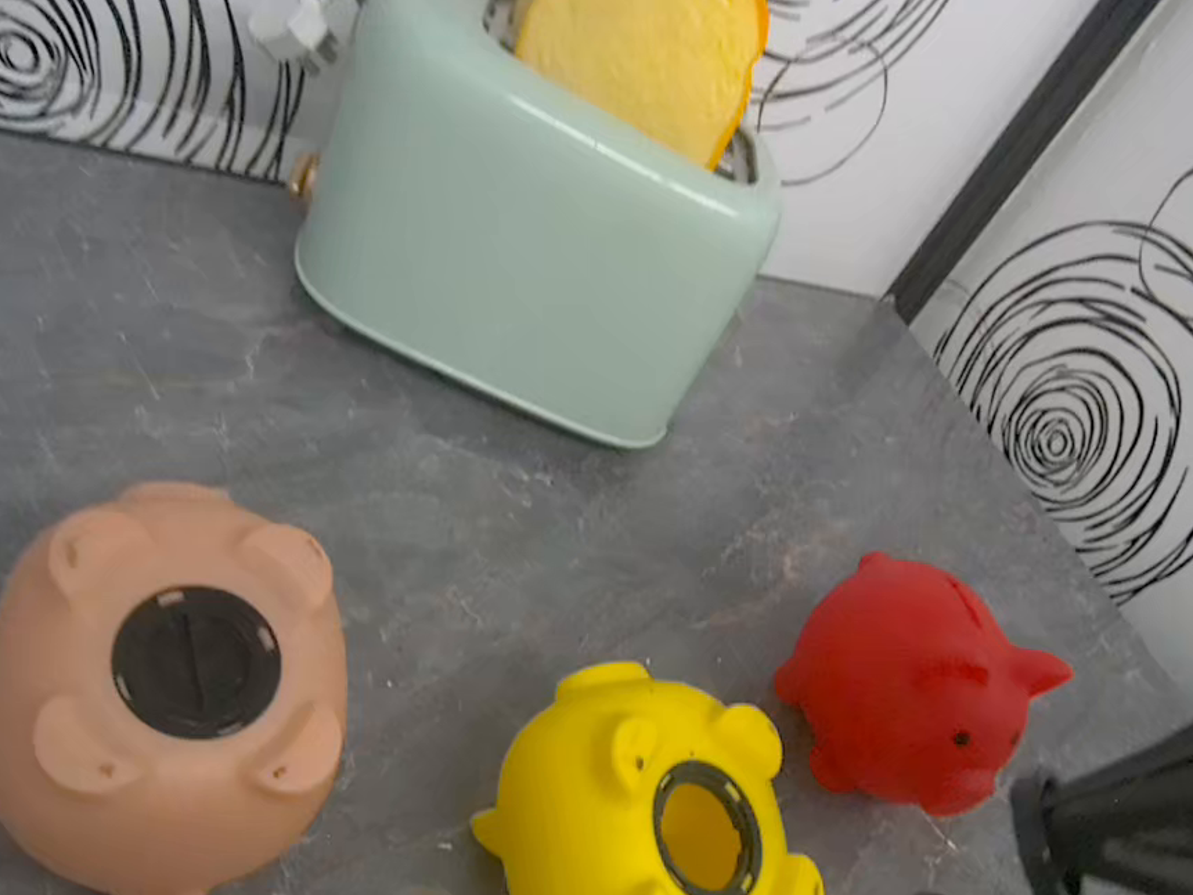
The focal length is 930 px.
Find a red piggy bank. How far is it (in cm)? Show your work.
Pixel: (907, 690)
Endpoints: (840, 793), (978, 593)
Size in pixels = sqrt((978 - 840)^2 + (793 - 593)^2) = 243 px
Actual size ≈ 11.3 cm
Distance = focal length * actual size / size in pixels = 930 * 11.3 / 243 = 43.2 cm
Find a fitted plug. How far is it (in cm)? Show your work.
Pixel: (194, 663)
Endpoints: (196, 587), (196, 740)
Size in pixels = 740 - 587 = 153 px
Actual size ≈ 4.3 cm
Distance = focal length * actual size / size in pixels = 930 * 4.3 / 153 = 26.1 cm
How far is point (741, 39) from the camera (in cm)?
42.7
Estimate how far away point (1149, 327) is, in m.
0.782
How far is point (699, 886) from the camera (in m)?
0.311
